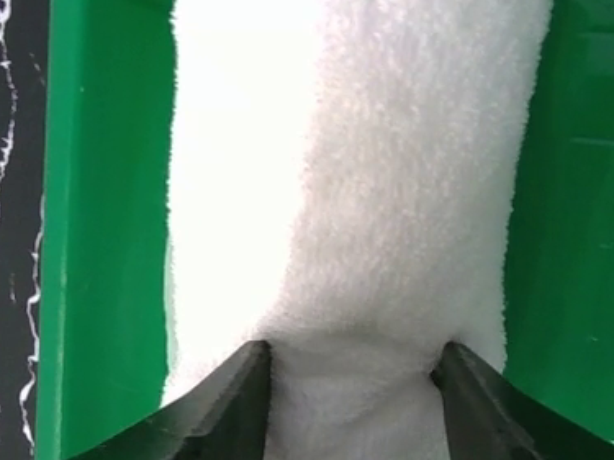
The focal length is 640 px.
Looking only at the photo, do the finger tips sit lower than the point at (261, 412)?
No.
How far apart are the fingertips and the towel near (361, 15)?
7.4 centimeters.
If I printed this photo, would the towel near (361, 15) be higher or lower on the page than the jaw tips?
Higher.
